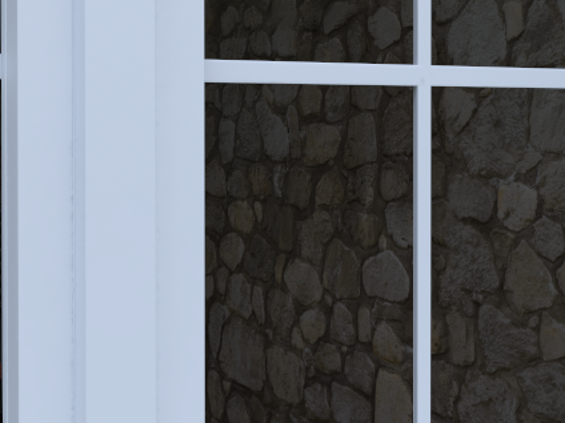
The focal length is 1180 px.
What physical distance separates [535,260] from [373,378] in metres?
0.77

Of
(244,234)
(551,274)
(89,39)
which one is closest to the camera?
(89,39)

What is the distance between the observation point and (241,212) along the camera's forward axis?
400cm

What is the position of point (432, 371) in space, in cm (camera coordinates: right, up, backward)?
(39, -41, -310)

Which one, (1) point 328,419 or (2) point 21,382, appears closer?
(2) point 21,382

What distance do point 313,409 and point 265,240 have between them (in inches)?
22.7

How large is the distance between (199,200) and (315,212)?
8.04ft

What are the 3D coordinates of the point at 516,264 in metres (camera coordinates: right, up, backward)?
(0.55, -0.12, -2.80)

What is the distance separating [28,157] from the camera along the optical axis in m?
1.05

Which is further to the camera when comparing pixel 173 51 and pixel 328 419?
pixel 328 419

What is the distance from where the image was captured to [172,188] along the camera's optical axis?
3.66ft

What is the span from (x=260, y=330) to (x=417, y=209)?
105 inches

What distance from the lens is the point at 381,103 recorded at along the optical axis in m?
3.27

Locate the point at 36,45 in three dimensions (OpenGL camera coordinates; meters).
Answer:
(-0.22, 0.15, -1.04)

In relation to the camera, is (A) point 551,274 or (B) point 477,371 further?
(B) point 477,371

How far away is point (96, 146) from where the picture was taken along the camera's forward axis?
3.48 feet

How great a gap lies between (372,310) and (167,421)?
88.0 inches

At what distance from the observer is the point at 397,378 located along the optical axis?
323cm

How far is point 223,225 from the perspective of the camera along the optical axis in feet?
13.6

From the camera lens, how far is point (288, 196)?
3738 mm

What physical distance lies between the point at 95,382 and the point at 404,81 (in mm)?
463

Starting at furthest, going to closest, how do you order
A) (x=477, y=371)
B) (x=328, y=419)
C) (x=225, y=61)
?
1. (x=328, y=419)
2. (x=477, y=371)
3. (x=225, y=61)

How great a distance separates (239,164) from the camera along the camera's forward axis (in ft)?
13.2
